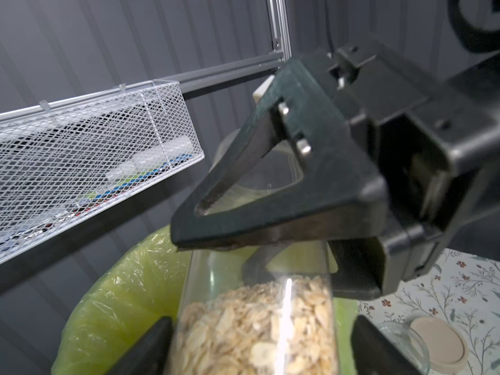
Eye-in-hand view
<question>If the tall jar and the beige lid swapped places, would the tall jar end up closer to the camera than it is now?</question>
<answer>No</answer>
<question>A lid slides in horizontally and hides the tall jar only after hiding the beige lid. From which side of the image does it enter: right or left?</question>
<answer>Right</answer>
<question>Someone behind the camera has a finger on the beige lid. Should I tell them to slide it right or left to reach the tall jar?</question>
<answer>Left</answer>
